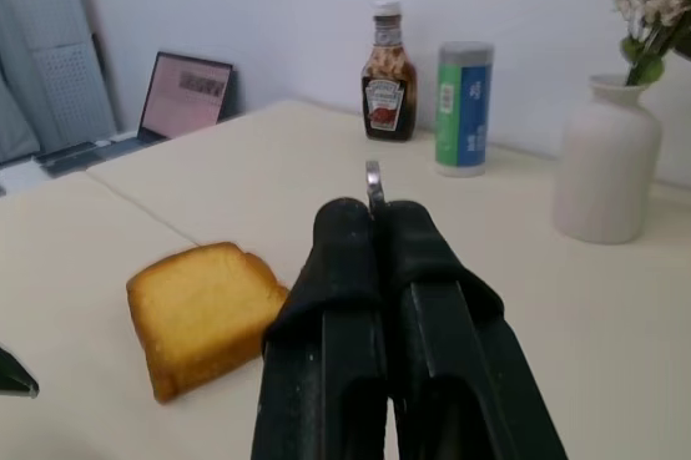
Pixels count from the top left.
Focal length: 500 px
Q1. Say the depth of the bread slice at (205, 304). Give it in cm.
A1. 35.6 centimetres

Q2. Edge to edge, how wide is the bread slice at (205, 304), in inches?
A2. 4.1 inches

